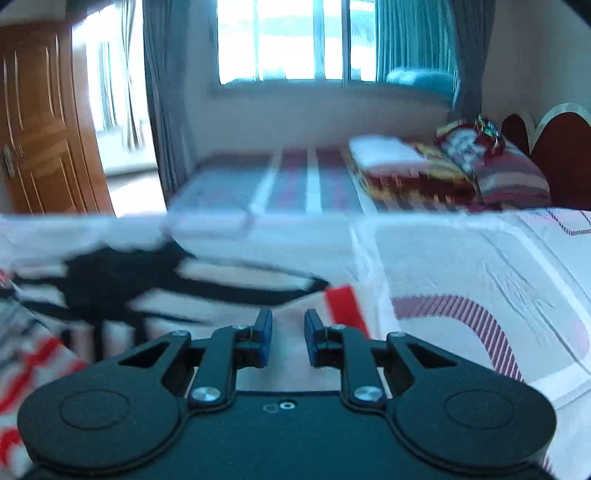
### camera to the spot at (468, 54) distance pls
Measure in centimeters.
112.4 centimeters

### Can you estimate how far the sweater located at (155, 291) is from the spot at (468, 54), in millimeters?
2008 millimeters

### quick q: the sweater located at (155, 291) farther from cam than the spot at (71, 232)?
no

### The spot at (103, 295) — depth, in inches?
8.1 inches

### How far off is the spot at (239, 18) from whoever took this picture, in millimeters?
1242 millimeters

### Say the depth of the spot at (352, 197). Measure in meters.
1.041 meters

